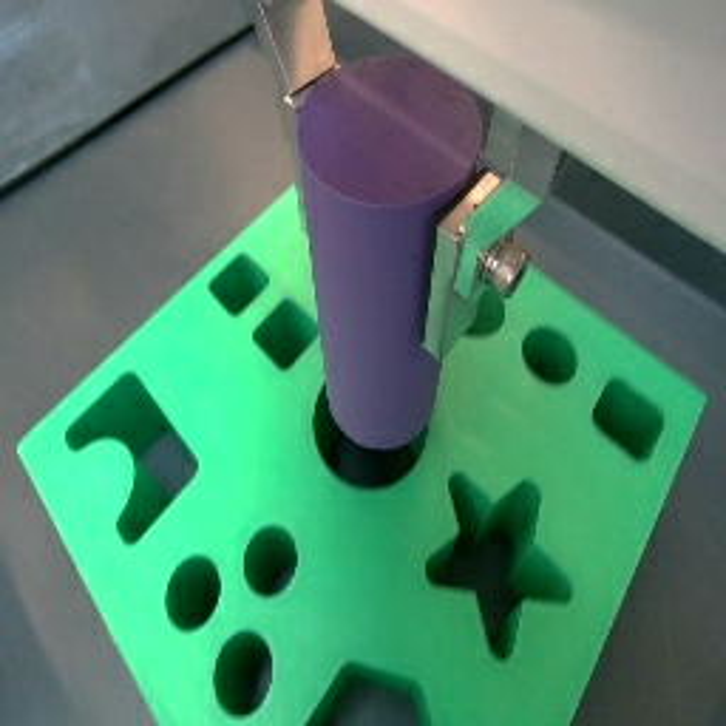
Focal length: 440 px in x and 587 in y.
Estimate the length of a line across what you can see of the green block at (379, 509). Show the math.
Real span: about 24.7 cm
Edge pixels: (82, 385), (616, 608)
Span in pixels = sqrt((616 - 82)^2 + (608 - 385)^2) = 579 px
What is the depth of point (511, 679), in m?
0.157
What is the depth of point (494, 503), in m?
0.186
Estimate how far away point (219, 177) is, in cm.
35.7
